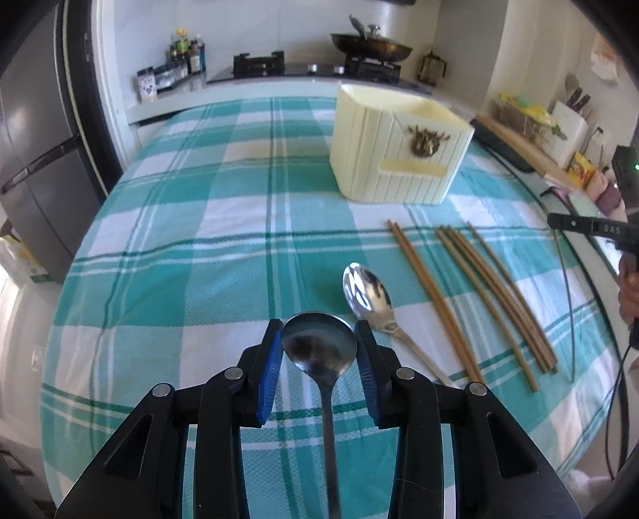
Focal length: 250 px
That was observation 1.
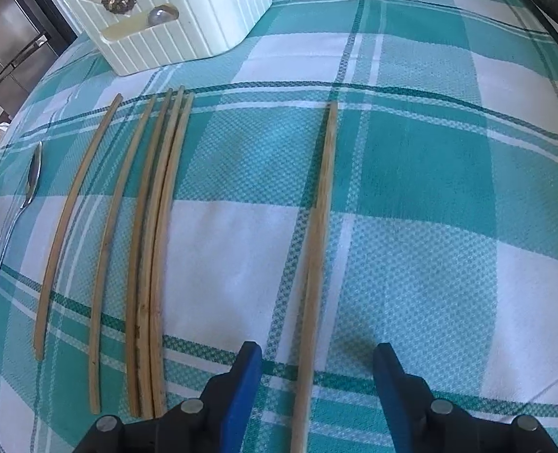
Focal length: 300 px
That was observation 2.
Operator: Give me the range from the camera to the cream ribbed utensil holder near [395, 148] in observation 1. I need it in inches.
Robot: 9.5
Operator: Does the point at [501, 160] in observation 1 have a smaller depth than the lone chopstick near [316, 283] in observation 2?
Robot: No.
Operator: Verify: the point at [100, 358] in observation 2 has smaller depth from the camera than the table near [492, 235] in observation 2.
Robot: No.
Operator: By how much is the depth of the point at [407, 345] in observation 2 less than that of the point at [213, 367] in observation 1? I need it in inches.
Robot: 2.3
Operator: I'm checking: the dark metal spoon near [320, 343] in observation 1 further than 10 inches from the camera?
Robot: No.
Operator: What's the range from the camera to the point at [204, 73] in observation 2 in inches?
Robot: 8.8
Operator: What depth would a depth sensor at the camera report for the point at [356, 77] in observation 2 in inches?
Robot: 7.2
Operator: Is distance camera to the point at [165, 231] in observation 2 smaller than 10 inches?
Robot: Yes.
